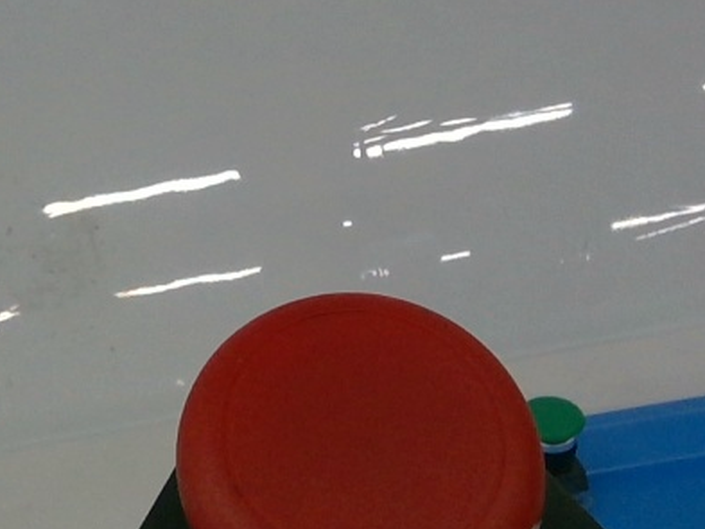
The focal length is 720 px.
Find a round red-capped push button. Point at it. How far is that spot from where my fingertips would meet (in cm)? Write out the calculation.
Where the fingertips would meet: at (339, 431), depth ≈ 10.0 cm
Round red-capped push button: at (361, 454), depth ≈ 6.9 cm
Ahead = object depth − fingertip depth = 6.9 − 10.0 = -3.1 cm
Right of the fingertips ≈ -0.1 cm
Down from the fingertips ≈ -0.5 cm
Total distance = √(ahead² + right² + down²) = √((-3.1)² + (-0.1)² + (-0.5)²) = 3.1 cm
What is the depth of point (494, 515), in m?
0.065
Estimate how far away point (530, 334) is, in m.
0.631
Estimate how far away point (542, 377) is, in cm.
59.4
